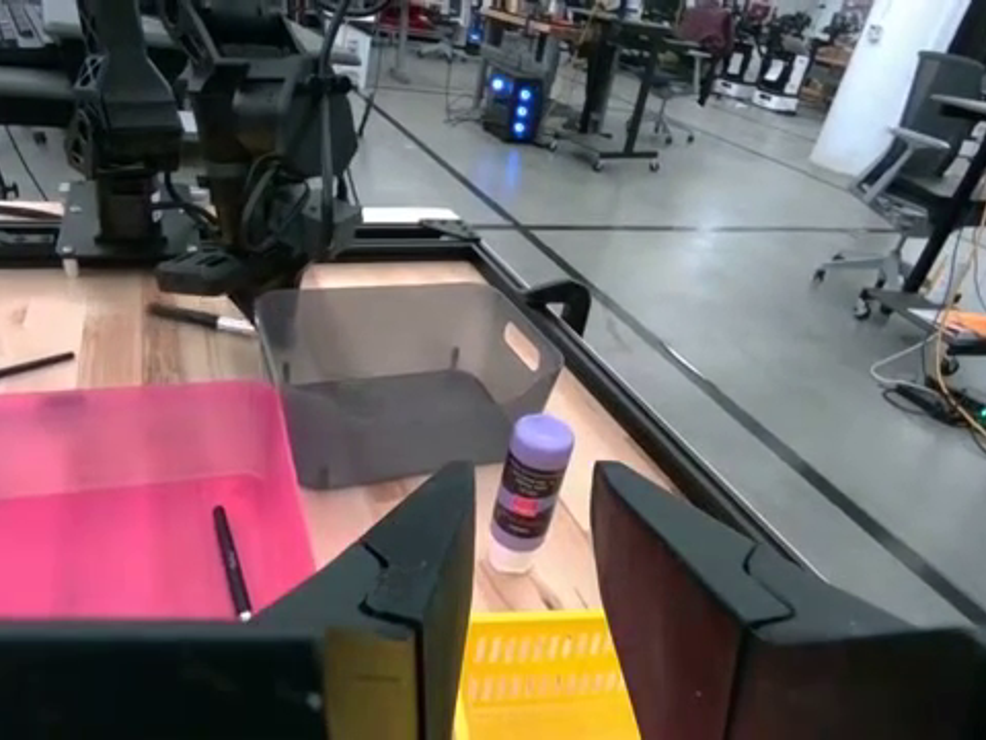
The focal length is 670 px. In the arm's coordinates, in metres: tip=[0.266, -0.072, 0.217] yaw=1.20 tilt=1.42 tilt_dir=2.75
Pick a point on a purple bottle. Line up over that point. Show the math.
Purple bottle: at (533, 484)
Spot straight below the gripper: below the image
Offset right in the image ≈ 0.046 m
Offset up in the image ≈ 0.198 m
Image right, in the arm's axes = (cos(yaw), sin(yaw)) = (cos(1.20), sin(1.20)) = (0.362, 0.932)
Image up, in the arm's axes = (-sin(yaw), cos(yaw)) = (-0.932, 0.362)
Move = offset right * image right + offset up * image up = 0.046 * (0.362, 0.932) + 0.198 * (-0.932, 0.362) = (-0.168, 0.115) m
Goal = tip + move = (0.266, -0.072) + (-0.168, 0.115) = (0.098, 0.043) m
Length of the move = sqrt((-0.168)^2 + 0.115^2) = 0.204 m
Lined up before moving (within 0.02 m)? 0.204 >= 0.02, so no
